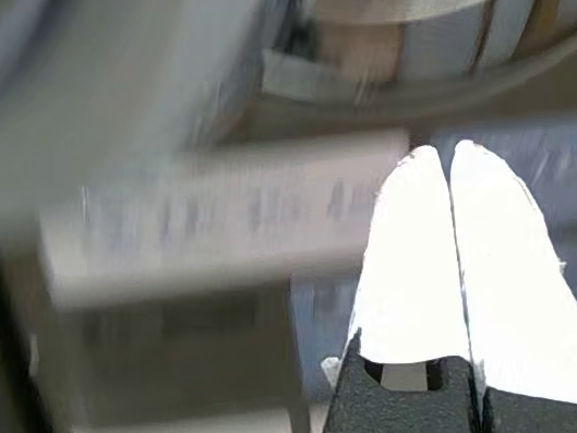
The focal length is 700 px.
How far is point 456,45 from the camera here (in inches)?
20.16

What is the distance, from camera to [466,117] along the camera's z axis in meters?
0.534

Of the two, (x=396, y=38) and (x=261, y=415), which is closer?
(x=396, y=38)

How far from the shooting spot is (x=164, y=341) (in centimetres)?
60.6

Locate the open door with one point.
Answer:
[16, 75]

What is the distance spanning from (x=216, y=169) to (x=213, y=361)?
0.170 meters

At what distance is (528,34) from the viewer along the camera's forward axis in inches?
20.19

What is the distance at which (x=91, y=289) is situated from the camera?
58.7 cm

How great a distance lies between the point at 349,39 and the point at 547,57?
154mm

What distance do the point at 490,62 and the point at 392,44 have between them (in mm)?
78

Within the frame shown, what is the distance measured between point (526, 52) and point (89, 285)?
383 millimetres

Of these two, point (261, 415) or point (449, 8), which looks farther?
point (261, 415)

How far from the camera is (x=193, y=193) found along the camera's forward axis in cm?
55.3

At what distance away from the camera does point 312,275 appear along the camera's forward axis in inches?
22.90

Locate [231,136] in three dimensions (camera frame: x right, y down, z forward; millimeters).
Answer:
(-40, -59, 536)

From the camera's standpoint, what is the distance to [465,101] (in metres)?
0.530

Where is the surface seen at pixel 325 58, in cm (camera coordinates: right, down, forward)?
(2.8, -11.4, 51.1)
